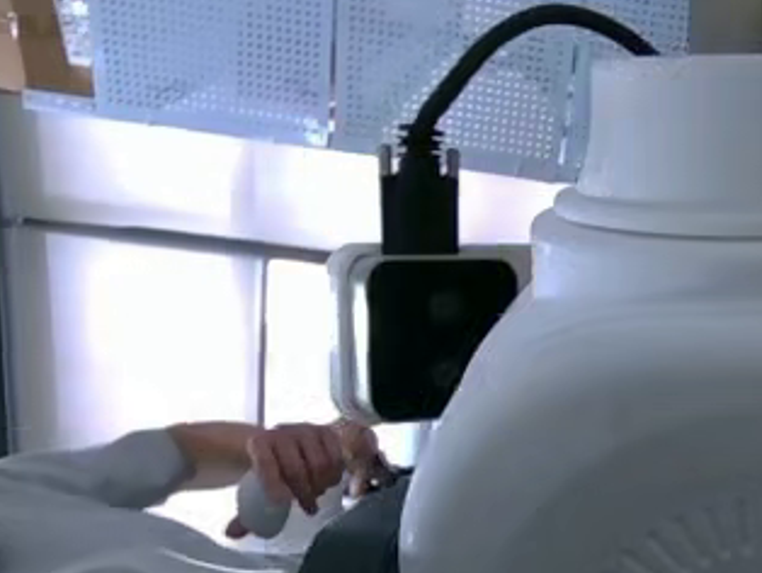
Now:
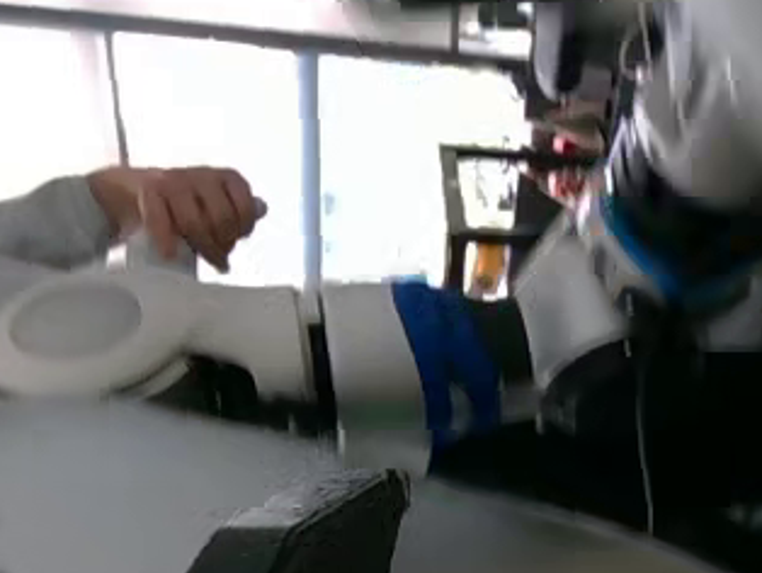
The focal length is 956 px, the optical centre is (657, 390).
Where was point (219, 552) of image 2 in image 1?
on the gripper
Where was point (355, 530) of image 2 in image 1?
on the gripper
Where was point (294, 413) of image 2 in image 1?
out of view
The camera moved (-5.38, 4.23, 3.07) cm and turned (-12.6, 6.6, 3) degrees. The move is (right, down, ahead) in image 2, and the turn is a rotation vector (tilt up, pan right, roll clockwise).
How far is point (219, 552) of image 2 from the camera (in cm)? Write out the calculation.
In image 1: it moves with the camera, so can't triangulate
Depth: about 7.8 cm
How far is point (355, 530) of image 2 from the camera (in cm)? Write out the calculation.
In image 1: it moves with the camera, so can't triangulate
Depth: about 9.0 cm
